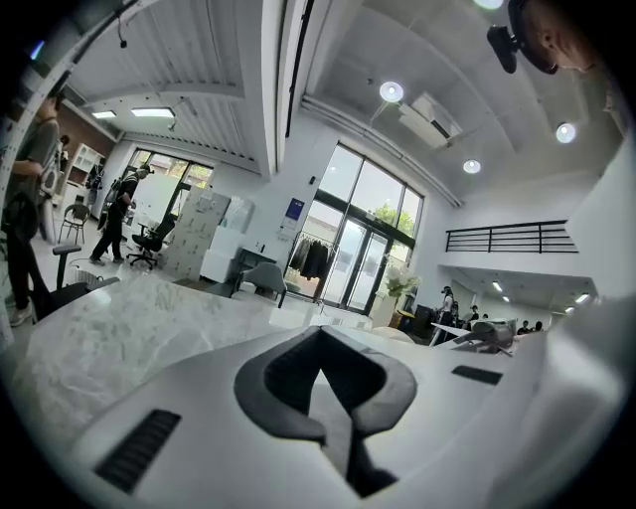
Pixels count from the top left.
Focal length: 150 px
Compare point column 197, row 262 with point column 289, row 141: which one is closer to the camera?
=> point column 197, row 262
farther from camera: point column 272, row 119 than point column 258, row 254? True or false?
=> false
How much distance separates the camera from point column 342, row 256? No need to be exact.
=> 3.8 m
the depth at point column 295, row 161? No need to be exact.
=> 3.2 m
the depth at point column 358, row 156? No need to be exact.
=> 3.9 m
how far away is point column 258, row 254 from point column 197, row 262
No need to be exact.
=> 1.2 m
